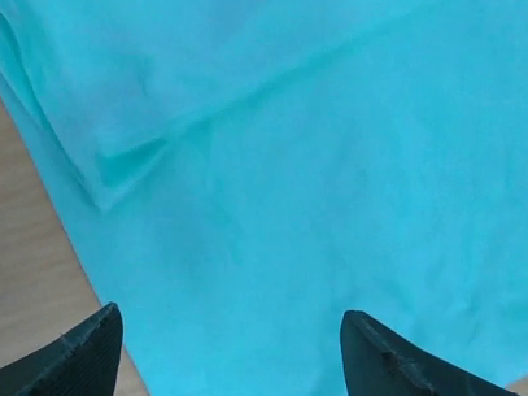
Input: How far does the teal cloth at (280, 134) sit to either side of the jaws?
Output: Right 2.3 cm.
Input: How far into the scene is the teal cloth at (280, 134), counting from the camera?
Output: 27.5 cm.
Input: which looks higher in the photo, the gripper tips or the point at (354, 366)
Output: The gripper tips.
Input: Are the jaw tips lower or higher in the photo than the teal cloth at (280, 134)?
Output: Lower.
